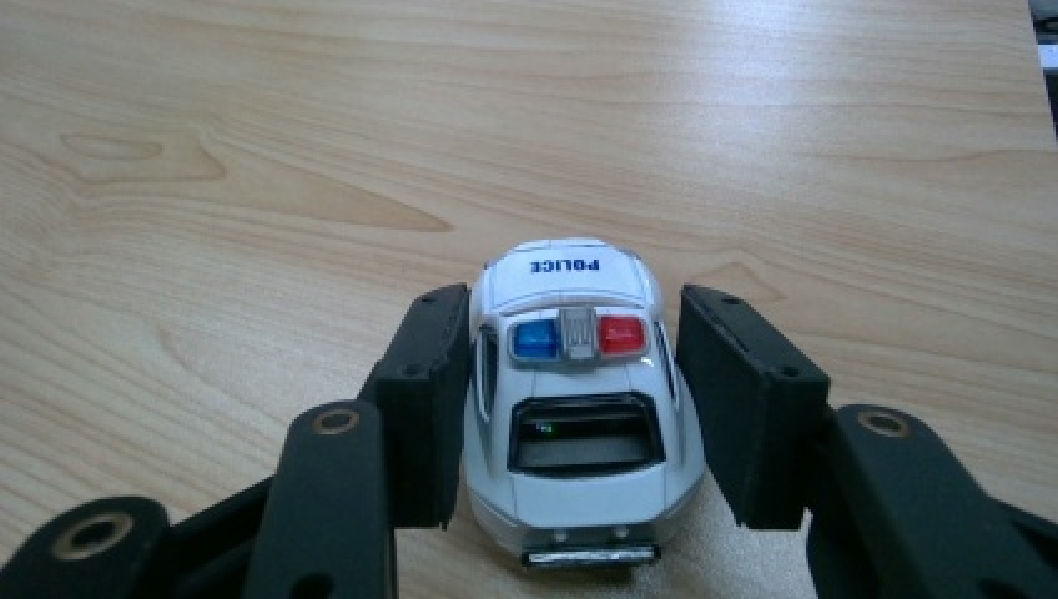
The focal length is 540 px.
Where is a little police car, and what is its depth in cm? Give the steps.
Position in the image: (567, 375)
Edge pixels: (583, 238), (583, 562)
Size in the image = 562 - 238 = 324 px
Actual size: about 5.4 cm
Depth = focal length * actual size / size in the image = 540 * 5.4 / 324 = 9.0 cm
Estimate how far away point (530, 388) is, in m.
0.084
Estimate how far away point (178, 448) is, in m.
0.117
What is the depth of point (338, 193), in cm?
15.2
